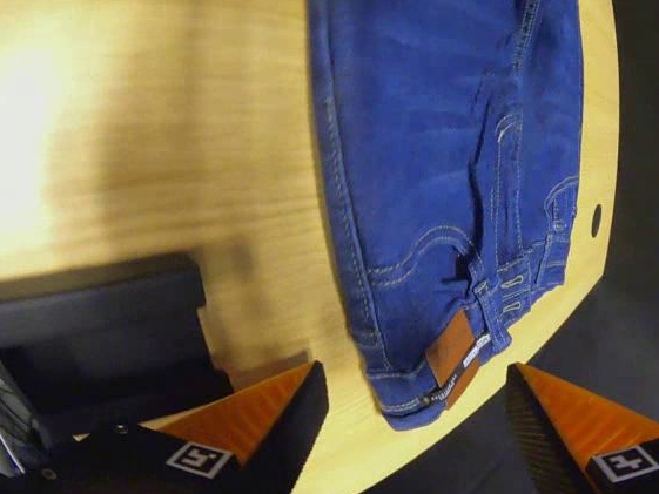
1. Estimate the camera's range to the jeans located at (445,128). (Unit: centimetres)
Depth: 16.8 cm.
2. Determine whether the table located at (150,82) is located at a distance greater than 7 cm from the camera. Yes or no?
yes
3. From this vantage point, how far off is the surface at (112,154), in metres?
0.095 m from the camera.
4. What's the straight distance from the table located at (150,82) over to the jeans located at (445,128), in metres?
~0.135 m
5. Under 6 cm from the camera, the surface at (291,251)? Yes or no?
no
